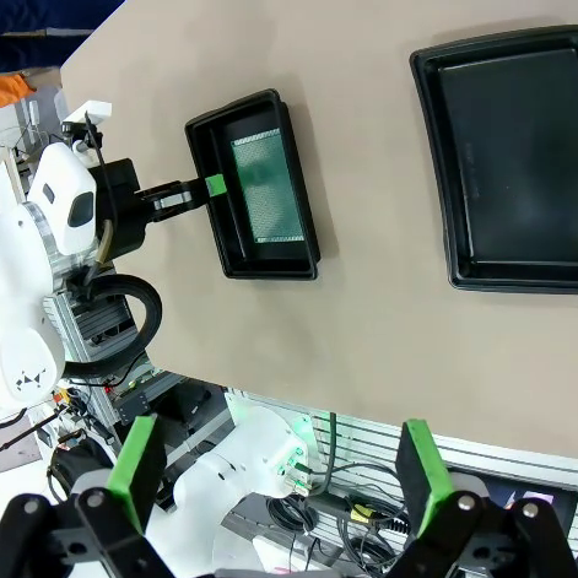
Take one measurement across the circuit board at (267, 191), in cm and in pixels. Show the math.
Actual size: about 12.0 cm
Endpoints: (255, 136), (279, 242)
Size in pixels = sqrt((279 - 255)^2 + (242 - 136)^2) = 109 px
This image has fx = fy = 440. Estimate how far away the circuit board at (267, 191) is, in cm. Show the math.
Distance = focal length * actual size / size in pixels = 440 * 12.0 / 109 = 48.4 cm
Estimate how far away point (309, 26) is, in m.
0.344
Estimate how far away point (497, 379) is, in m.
0.375
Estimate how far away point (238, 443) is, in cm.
79.9
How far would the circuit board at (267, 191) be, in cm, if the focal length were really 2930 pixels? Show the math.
Distance = focal length * actual size / size in pixels = 2930 * 12.0 / 109 = 322.6 cm
